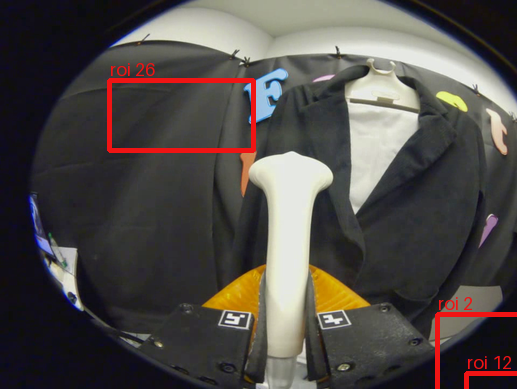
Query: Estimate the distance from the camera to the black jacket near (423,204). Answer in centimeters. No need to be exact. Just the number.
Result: 14
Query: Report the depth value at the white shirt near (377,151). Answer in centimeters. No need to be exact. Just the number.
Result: 19
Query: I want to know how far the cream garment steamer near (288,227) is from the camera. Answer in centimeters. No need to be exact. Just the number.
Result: 12
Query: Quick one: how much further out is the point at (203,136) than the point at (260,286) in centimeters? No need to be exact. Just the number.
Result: 70
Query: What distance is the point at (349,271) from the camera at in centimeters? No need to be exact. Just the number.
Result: 19
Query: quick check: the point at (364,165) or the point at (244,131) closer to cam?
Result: point at (364,165)
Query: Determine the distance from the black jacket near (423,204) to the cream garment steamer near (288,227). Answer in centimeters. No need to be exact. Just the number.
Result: 18
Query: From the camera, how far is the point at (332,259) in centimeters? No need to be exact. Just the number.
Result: 21
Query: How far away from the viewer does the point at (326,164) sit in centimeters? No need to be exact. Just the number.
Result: 20
